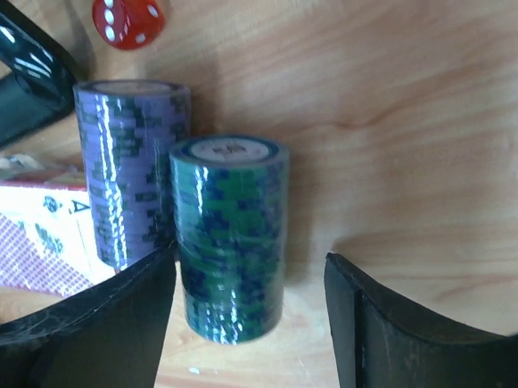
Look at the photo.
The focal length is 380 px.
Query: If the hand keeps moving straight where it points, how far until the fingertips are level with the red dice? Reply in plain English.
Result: The red dice lies ahead of the gripper tips, along the gripper axis, by 6 cm.
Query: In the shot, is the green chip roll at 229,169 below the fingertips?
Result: No.
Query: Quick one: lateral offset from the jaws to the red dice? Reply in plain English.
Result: Seen from the wrist camera, the red dice is offset from the fingertips by 4 cm left.
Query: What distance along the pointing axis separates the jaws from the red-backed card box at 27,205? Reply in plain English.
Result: The red-backed card box at 27,205 lies ahead of the gripper tips, along the gripper axis, by 4 cm.
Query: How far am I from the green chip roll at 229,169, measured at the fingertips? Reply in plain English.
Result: The distance separating the green chip roll from the fingertips is 5 cm.
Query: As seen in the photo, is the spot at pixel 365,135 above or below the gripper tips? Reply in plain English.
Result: In the photo, the spot at pixel 365,135 is above the gripper tips.
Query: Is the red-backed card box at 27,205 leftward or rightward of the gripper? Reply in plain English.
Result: Relative to the gripper, the red-backed card box at 27,205 is on the left.
